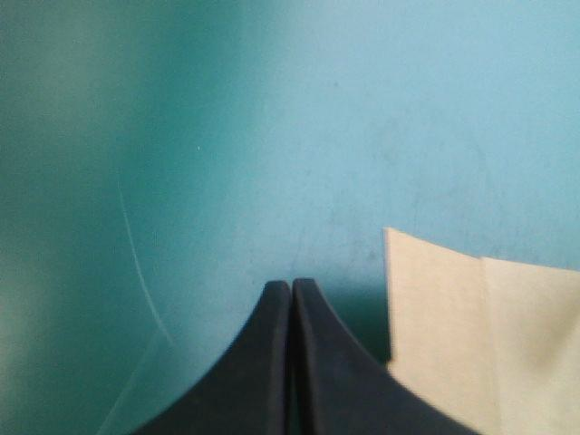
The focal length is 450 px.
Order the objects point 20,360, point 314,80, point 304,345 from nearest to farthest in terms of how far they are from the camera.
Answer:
point 304,345
point 20,360
point 314,80

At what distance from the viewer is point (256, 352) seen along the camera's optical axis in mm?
82

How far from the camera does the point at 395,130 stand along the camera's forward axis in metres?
0.363

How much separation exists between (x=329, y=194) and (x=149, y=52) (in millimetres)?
164

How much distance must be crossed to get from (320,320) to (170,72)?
267mm

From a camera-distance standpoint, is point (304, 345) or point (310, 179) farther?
point (310, 179)

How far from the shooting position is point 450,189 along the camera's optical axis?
366 mm

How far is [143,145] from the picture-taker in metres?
0.301

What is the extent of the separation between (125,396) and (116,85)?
0.646 ft

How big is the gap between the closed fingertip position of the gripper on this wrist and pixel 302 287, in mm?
14

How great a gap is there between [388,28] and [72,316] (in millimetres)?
323

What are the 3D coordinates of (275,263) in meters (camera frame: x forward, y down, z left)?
(0.309, 0.047, 0.007)

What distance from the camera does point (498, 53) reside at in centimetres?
41.5

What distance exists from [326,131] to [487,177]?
14.5 cm

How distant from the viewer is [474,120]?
38.8cm

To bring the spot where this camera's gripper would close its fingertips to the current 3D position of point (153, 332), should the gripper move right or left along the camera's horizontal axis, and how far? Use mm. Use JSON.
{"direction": "left", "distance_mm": 83}

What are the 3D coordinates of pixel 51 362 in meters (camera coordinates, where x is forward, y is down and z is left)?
(0.257, 0.095, 0.133)

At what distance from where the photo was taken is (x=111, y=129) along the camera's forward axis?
29.7cm

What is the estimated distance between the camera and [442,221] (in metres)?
0.356

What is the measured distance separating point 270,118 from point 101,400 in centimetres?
21.2

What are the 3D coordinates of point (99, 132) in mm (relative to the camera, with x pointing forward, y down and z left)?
(294, -41, 122)

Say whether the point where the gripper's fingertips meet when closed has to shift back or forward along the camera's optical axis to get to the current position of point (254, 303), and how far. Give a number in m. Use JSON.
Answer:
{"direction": "forward", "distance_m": 0.177}

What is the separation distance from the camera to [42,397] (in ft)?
0.825

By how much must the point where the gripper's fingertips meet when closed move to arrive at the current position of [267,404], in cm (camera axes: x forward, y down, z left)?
(-5.5, -0.1, 0.4)

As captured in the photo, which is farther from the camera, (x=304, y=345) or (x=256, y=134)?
(x=256, y=134)

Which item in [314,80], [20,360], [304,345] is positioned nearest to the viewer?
[304,345]

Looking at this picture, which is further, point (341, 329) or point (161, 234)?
point (161, 234)
